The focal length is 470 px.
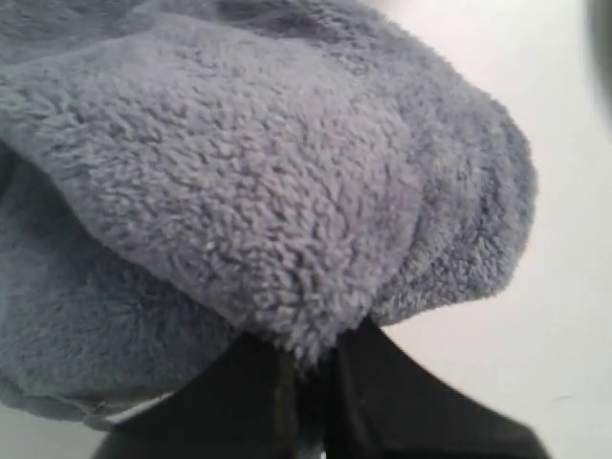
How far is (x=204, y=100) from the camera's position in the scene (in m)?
0.104

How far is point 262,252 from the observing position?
0.091 metres

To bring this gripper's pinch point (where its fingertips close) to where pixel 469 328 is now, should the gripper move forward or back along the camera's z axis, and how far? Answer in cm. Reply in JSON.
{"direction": "forward", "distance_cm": 18.8}

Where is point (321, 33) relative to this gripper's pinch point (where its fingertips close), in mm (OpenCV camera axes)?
(3, -79, 8)

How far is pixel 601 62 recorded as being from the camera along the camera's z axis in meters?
0.306

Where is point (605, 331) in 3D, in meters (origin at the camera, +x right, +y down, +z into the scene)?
(0.213, 0.087, 0.336)

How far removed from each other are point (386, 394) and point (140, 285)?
2.88 inches

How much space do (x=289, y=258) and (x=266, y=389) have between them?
0.094 feet

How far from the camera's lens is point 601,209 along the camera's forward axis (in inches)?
12.65

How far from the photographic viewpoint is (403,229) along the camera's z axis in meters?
0.106

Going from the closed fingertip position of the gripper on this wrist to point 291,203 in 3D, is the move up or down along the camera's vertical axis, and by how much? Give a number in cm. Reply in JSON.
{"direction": "up", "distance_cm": 3.3}

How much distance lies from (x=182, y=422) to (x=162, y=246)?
4.4cm

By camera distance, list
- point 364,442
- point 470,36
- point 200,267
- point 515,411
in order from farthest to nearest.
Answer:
point 515,411 > point 470,36 > point 200,267 > point 364,442

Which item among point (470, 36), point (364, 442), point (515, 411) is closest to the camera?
point (364, 442)

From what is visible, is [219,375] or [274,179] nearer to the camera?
[219,375]

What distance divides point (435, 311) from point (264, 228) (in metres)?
0.233

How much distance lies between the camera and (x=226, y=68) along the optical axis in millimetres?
112

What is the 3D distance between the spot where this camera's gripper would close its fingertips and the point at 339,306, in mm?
31

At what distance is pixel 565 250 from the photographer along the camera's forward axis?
319mm

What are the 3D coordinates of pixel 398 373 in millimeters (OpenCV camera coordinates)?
(15, 26, 73)

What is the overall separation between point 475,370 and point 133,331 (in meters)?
0.262

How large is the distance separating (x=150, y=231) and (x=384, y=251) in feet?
0.161

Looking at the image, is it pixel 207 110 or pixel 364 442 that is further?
pixel 207 110

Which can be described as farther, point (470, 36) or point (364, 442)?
point (470, 36)

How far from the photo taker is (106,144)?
99 millimetres

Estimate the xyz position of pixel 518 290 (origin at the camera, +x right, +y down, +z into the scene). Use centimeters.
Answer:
(14.2, 5.4, 31.3)

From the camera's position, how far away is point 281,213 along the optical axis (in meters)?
0.094
